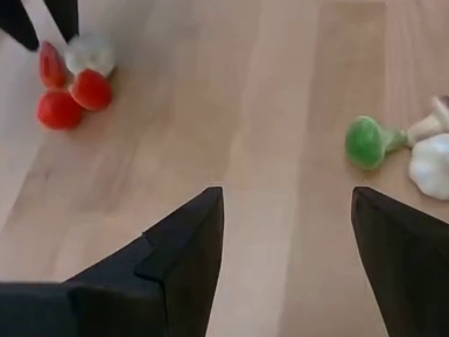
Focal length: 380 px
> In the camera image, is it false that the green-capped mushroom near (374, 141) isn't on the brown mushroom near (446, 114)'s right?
no
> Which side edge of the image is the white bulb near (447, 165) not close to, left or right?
left
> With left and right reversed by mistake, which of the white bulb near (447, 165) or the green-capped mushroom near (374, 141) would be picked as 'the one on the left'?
the white bulb
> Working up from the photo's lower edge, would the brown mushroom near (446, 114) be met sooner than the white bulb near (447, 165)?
no
